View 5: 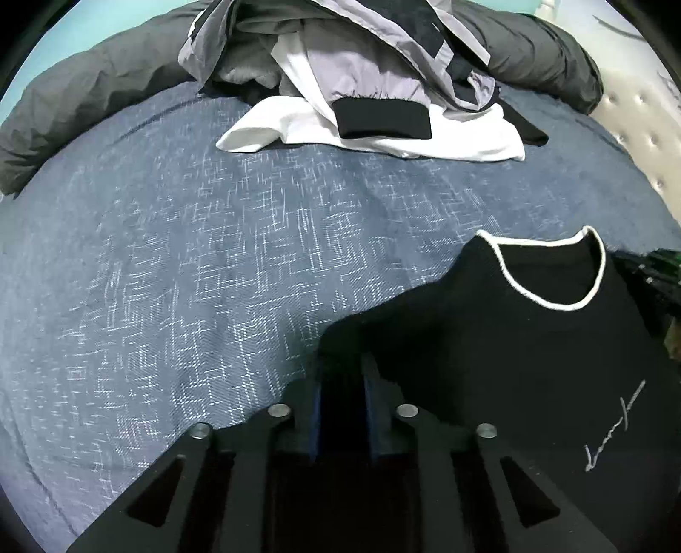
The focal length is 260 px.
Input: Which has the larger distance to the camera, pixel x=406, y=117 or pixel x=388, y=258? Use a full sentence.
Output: Between pixel x=406, y=117 and pixel x=388, y=258, the object deeper in the scene is pixel x=406, y=117.
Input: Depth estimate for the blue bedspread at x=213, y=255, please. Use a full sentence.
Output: The camera is separated from the blue bedspread at x=213, y=255 by 5.7 inches.
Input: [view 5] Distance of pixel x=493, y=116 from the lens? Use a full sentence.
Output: From the lens, pixel x=493, y=116 is about 9.6 inches away.
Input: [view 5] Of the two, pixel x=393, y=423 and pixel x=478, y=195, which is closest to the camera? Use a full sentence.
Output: Comparing pixel x=393, y=423 and pixel x=478, y=195, the smaller distance from the camera belongs to pixel x=393, y=423.
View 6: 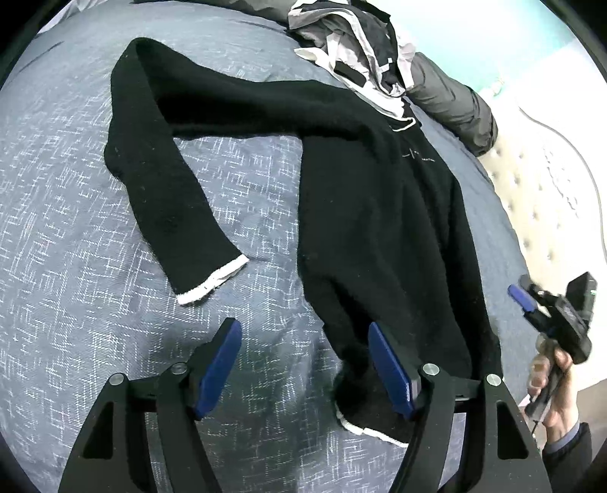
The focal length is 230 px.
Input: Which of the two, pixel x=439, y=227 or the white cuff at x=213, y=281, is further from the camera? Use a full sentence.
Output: Given pixel x=439, y=227 and the white cuff at x=213, y=281, the farther one from the lens is pixel x=439, y=227.
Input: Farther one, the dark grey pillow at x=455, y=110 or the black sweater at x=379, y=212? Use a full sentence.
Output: Looking at the dark grey pillow at x=455, y=110 and the black sweater at x=379, y=212, the one further back is the dark grey pillow.
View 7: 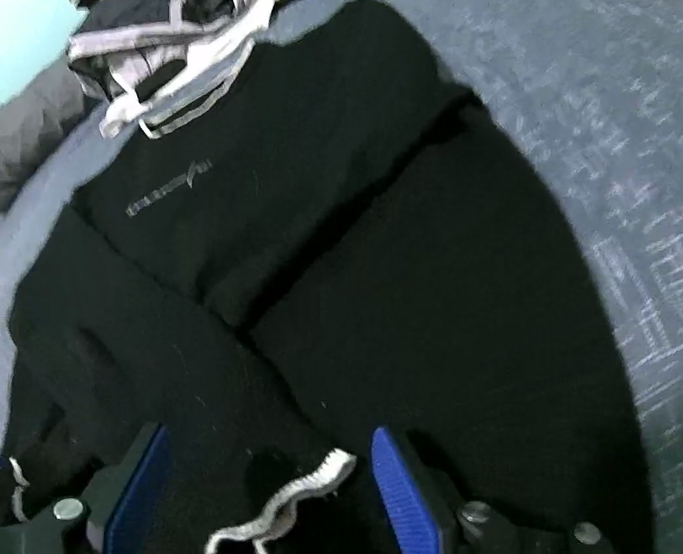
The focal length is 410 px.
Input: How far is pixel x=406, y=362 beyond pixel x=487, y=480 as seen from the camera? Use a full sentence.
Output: Seen from the camera, pixel x=406, y=362 lies further off than pixel x=487, y=480 by about 1.3 inches.
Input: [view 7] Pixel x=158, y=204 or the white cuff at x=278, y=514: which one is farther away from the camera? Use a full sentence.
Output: Measured from the camera, the farther of pixel x=158, y=204 and the white cuff at x=278, y=514 is pixel x=158, y=204.
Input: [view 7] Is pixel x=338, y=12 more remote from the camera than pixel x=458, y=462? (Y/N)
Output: Y
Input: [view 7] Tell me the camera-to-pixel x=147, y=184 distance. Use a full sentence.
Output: The camera sees pixel x=147, y=184 at a depth of 13.0 inches.
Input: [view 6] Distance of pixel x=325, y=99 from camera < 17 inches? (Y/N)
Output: Y
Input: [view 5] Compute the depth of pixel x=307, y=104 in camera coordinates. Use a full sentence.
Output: Measured from the camera, pixel x=307, y=104 is 7.4 inches away.
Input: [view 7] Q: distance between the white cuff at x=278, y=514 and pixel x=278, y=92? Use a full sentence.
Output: In the real scene, the white cuff at x=278, y=514 and pixel x=278, y=92 are separated by 11.2 inches, point to point.
